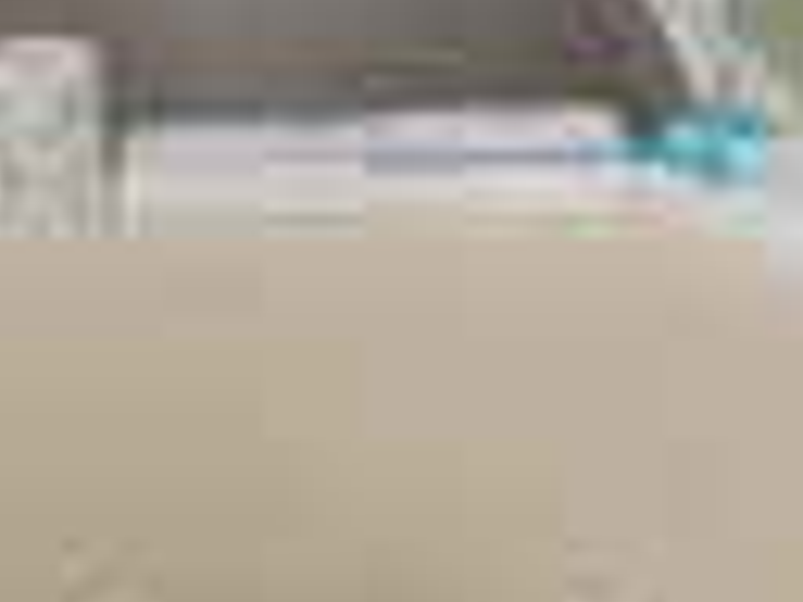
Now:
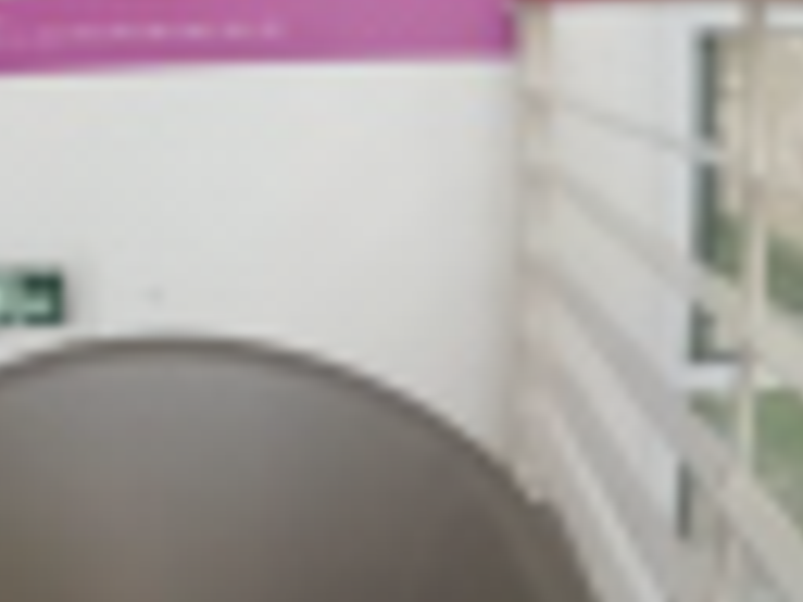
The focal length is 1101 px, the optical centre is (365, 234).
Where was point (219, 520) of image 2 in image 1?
out of view
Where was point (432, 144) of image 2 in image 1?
out of view
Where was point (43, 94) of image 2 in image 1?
out of view
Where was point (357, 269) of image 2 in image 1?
out of view
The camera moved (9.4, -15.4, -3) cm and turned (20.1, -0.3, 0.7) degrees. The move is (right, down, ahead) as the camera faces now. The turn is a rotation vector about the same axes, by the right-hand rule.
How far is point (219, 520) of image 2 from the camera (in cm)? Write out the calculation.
Same point in image 1: out of view, so can't triangulate
Estimated depth ~ 110.4 cm
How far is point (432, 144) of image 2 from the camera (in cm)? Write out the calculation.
Same point in image 1: out of view, so can't triangulate
Estimated depth ~ 226.1 cm
